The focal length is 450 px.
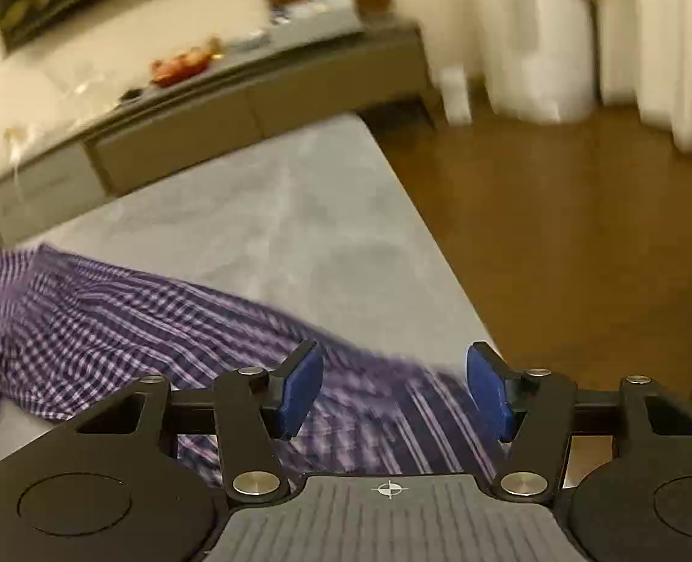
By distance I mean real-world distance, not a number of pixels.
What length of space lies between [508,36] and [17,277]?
4.833ft

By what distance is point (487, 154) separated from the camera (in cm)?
135.6

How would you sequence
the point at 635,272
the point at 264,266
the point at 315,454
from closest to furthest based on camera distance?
the point at 315,454, the point at 264,266, the point at 635,272

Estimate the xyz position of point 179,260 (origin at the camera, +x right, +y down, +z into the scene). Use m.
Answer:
(-0.153, -0.018, 0.396)

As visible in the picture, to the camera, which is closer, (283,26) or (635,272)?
(635,272)

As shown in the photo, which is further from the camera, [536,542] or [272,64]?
[272,64]

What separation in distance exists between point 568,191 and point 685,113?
0.462 meters

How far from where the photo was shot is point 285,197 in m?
0.434

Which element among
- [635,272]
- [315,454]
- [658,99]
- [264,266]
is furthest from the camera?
[658,99]

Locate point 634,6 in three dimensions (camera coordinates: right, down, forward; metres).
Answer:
(0.879, -0.861, 1.013)

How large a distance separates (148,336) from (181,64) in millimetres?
1323

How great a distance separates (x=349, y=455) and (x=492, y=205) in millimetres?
1071

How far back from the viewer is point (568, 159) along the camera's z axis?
4.054 ft

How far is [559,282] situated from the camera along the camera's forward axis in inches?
35.58

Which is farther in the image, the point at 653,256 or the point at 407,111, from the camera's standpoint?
the point at 407,111

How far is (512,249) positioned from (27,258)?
961 millimetres

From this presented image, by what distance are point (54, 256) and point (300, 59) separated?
1034mm

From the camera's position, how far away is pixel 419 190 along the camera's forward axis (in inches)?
51.19

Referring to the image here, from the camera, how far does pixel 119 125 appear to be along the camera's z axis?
4.232 ft

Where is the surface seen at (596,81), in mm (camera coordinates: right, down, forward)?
(901, -731, 1364)

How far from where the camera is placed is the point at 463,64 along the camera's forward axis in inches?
63.40

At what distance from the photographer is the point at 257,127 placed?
1.348m

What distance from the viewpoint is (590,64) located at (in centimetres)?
126.8
